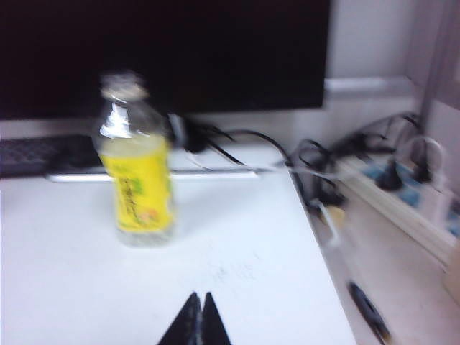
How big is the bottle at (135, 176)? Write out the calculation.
Actual size ≈ 17.0 cm
Opposite edges: (121, 74), (145, 245)
Size in the image = √((145 − 121)² + (245 − 74)²) = 173 px
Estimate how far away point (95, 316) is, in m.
0.261
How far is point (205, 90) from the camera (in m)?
0.474
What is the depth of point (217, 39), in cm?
44.2
